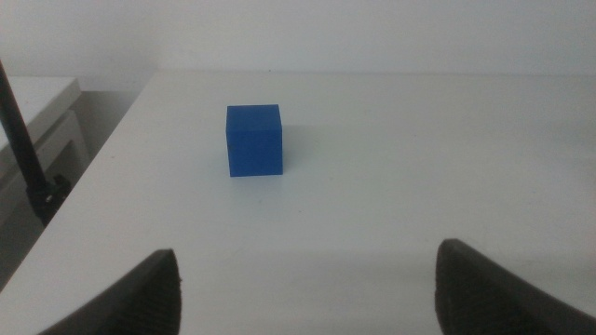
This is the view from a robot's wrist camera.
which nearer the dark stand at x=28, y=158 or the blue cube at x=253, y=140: The blue cube
